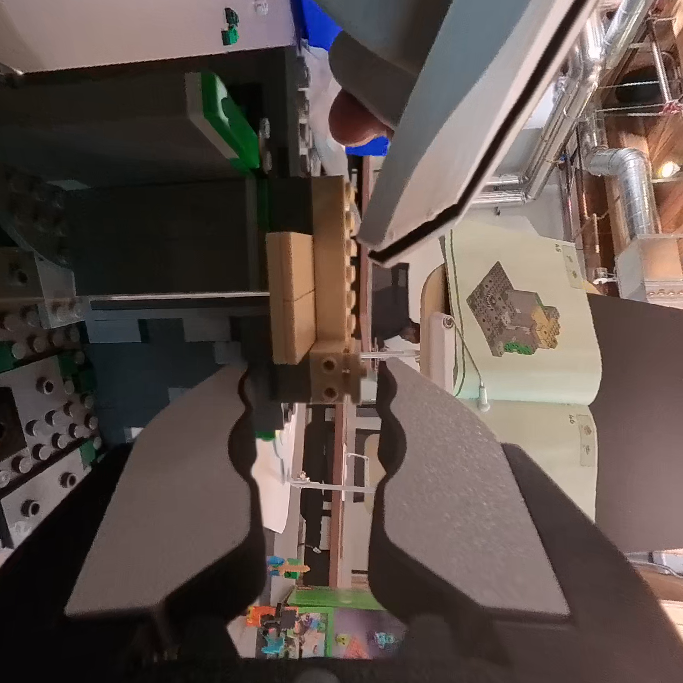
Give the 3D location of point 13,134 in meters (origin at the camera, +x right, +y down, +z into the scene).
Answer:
(-0.075, -0.046, 0.100)

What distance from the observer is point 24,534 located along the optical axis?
117 mm

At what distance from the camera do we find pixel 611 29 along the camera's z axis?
404.3 centimetres

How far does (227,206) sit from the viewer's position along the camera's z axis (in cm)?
12.3

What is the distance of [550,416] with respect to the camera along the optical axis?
1.495 ft

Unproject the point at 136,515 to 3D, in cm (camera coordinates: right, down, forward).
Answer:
(-3.6, 3.1, 7.1)

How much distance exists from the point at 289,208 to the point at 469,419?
0.243 ft

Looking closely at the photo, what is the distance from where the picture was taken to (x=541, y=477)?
8.4 centimetres

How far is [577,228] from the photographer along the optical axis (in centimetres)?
476.9

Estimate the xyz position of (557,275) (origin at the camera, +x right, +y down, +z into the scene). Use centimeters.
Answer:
(23.4, -6.6, 50.3)

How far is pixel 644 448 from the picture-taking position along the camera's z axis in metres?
0.495

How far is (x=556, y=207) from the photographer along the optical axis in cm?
533.8

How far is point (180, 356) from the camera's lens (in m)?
0.142

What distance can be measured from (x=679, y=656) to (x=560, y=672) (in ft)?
0.055
